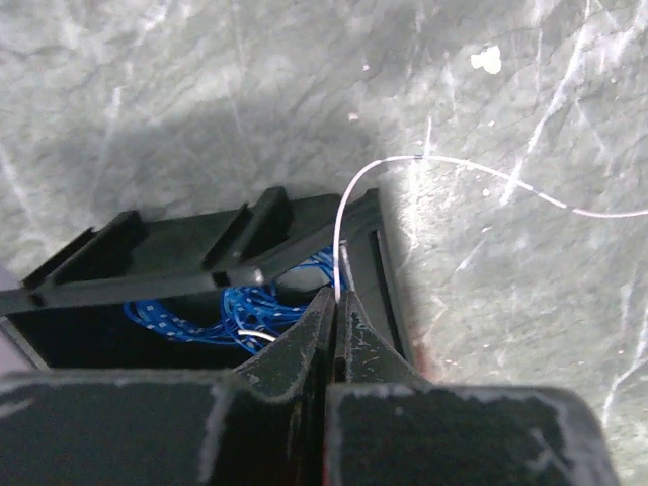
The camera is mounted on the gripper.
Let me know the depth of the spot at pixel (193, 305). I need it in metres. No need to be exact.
0.29 metres
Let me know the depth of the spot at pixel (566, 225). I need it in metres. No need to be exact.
0.21 metres
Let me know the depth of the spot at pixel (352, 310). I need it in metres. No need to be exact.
0.12 metres
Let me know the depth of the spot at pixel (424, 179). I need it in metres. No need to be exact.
0.21 metres
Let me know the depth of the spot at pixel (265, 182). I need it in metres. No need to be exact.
0.23 metres
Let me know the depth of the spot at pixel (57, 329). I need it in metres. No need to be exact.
0.23 metres
